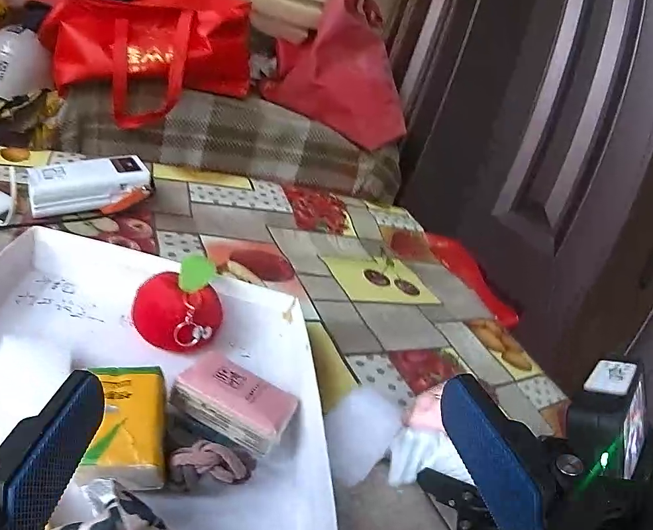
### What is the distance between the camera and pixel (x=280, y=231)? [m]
Close to 0.585 meters.

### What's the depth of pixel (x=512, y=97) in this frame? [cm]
Depth: 90.9 centimeters.

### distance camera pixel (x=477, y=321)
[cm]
Pixel (x=477, y=321) sits about 55.6 centimeters away.

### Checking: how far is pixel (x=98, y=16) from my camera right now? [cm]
Close to 56.0 centimeters.

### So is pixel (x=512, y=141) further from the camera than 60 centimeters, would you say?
yep

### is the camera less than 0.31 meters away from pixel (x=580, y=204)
nope

